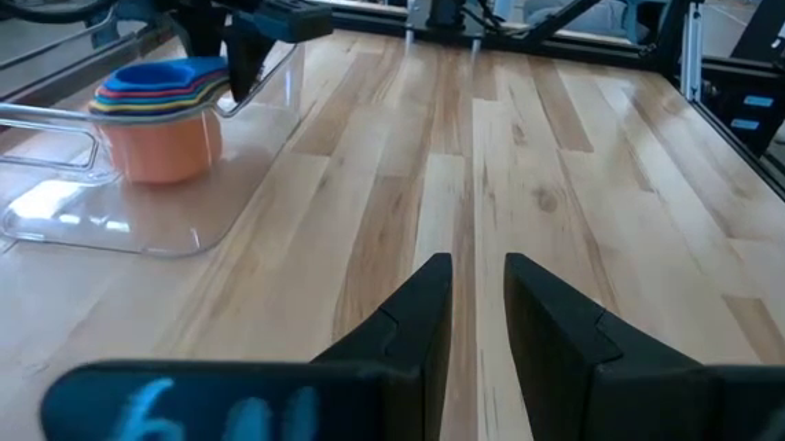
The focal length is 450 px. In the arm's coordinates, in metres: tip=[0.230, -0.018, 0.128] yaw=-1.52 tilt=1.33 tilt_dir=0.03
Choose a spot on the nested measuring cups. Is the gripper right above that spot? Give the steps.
Nested measuring cups: at (165, 150)
Going straight down, the gripper lands: below the image
Error right in the image ≈ -0.206 m
Error up in the image ≈ 0.208 m
Image right, in the arm's axes = (cos(yaw), sin(yaw)) = (cos(-1.52), sin(-1.52)) = (0.051, -0.999)
Image up, in the arm's axes = (-sin(yaw), cos(yaw)) = (0.999, 0.051)
Move = error right * image right + error up * image up = -0.206 * (0.051, -0.999) + 0.208 * (0.999, 0.051) = (0.197, 0.216) m
Goal = tip + move = (0.230, -0.018) + (0.197, 0.216) = (0.427, 0.198) m
Distance to move = sqrt(0.197^2 + 0.216^2) = 0.292 m
Lined up (within 0.02 m)? 0.292 >= 0.02, so no
